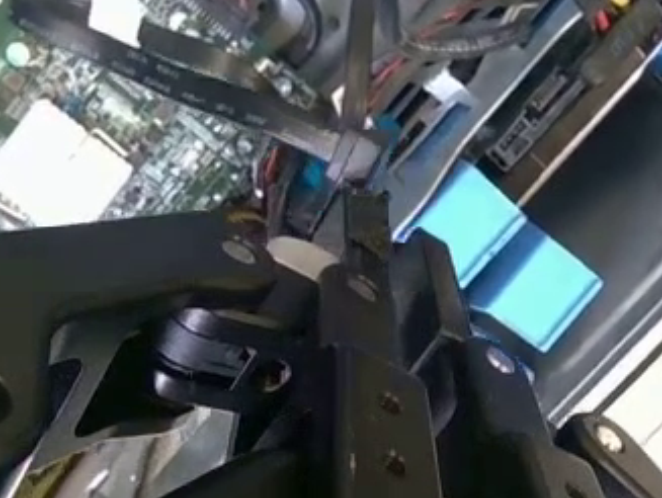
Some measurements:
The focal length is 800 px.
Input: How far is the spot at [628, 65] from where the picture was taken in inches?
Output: 8.0
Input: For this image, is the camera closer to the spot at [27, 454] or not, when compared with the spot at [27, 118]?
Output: Yes
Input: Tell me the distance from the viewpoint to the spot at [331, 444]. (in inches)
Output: 3.3
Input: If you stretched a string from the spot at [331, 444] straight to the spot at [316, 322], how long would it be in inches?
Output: 1.2
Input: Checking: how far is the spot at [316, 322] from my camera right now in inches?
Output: 4.3
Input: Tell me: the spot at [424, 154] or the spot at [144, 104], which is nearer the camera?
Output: spot at [424, 154]
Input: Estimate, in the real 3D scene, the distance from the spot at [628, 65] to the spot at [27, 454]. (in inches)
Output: 7.1
